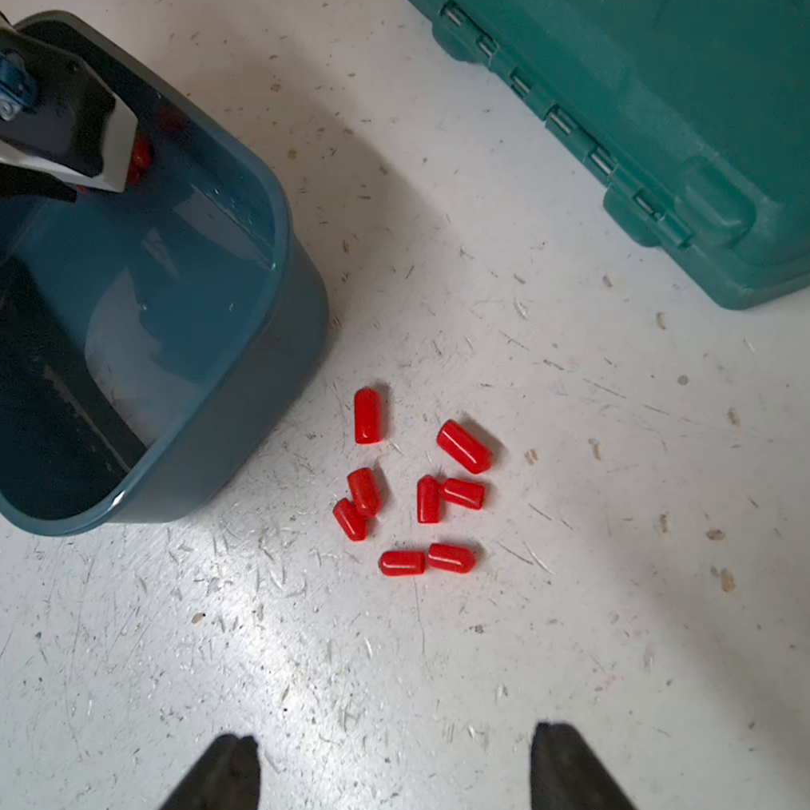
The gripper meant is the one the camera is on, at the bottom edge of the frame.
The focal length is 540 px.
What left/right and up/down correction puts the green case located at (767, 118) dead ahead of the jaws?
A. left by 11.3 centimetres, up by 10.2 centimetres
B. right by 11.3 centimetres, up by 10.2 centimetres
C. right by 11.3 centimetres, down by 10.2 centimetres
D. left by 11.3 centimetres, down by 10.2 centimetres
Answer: B
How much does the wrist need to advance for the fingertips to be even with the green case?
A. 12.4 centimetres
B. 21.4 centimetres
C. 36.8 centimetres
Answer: A
